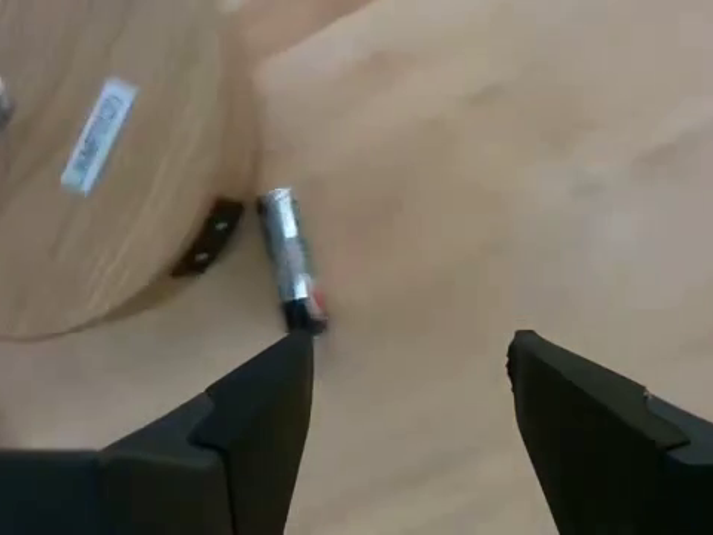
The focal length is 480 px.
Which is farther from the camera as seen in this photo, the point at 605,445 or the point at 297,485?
the point at 297,485

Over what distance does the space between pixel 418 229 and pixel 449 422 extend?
73mm

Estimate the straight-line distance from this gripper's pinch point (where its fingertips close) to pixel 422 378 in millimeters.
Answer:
73

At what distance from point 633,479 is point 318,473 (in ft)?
0.46

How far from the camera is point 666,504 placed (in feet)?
0.19

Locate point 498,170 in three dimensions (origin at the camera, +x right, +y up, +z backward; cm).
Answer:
(5.2, 3.5, -17.3)

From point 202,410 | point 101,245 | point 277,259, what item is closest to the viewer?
point 202,410

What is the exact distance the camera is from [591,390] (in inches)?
2.94

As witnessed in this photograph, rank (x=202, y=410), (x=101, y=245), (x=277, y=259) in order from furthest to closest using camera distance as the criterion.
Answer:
(x=277, y=259) → (x=101, y=245) → (x=202, y=410)

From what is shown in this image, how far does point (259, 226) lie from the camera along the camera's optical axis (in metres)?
0.18

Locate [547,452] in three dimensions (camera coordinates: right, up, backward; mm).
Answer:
(35, -34, -86)

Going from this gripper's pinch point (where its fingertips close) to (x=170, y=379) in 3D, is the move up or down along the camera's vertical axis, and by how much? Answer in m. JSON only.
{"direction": "down", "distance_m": 0.023}

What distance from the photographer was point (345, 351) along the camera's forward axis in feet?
0.59

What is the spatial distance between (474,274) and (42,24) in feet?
0.53

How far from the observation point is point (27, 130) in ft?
0.49

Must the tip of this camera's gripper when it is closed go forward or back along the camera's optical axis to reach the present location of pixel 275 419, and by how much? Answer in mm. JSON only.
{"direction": "back", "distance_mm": 32}

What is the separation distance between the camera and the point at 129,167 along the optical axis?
0.15 m

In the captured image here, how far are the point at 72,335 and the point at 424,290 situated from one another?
0.440ft

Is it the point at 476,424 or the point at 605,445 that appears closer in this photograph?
the point at 605,445

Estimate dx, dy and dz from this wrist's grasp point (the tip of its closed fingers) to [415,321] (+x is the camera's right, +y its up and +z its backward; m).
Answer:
(0.008, 0.000, -0.068)

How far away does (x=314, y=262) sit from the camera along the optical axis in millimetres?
179

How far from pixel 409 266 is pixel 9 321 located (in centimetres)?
13.1

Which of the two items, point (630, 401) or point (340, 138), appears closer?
point (630, 401)

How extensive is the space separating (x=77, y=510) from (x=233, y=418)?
0.098 feet

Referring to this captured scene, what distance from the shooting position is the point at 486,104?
0.564 ft

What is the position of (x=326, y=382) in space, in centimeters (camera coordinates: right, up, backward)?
(-1.1, -4.3, -18.0)

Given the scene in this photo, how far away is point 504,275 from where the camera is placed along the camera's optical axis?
175 mm
